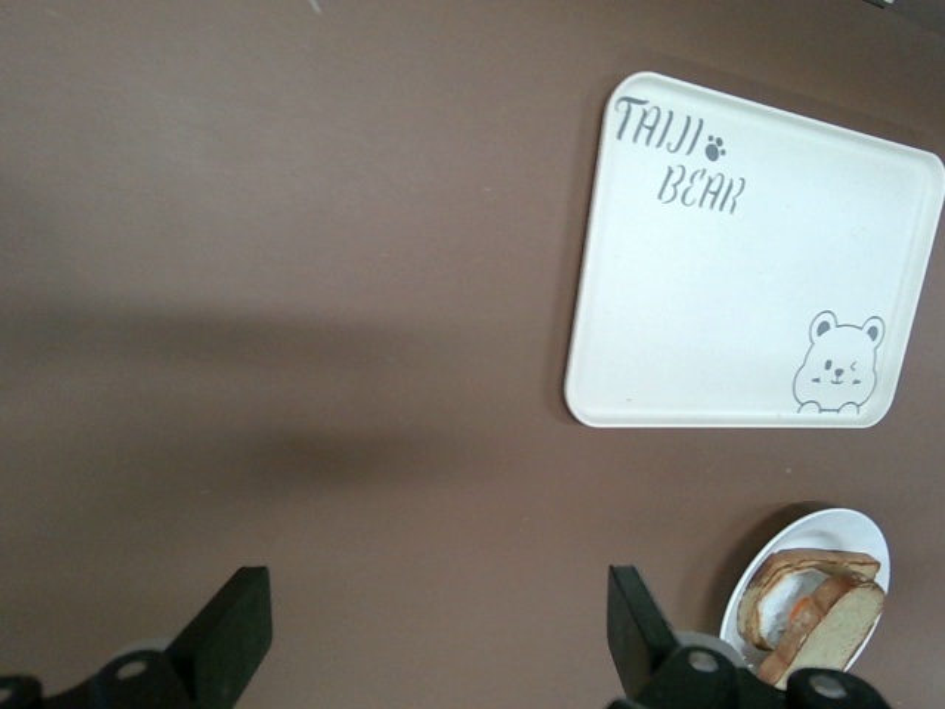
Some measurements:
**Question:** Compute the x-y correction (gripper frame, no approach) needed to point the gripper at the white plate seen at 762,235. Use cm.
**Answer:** 25.1 centimetres right, then 14.0 centimetres up

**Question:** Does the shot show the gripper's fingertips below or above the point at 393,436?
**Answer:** below

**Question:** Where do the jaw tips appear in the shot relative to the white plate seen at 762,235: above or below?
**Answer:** below

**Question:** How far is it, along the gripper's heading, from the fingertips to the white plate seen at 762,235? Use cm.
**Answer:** approximately 33.1 centimetres

